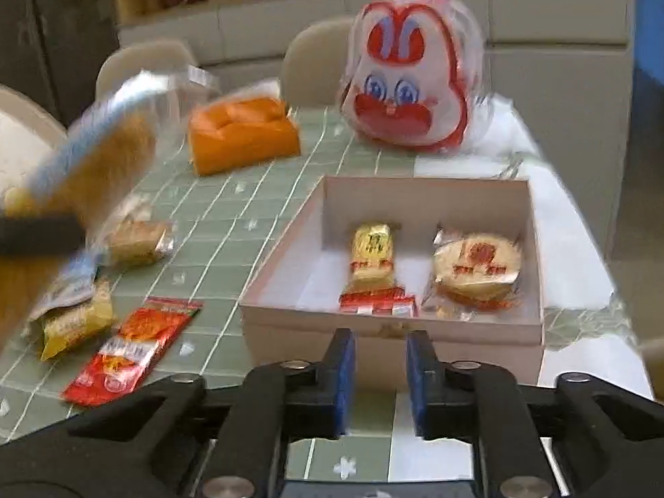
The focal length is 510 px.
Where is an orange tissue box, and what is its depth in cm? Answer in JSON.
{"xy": [253, 130], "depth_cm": 69.2}
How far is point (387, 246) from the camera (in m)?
0.455
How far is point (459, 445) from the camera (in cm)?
29.1
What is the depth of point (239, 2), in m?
1.481
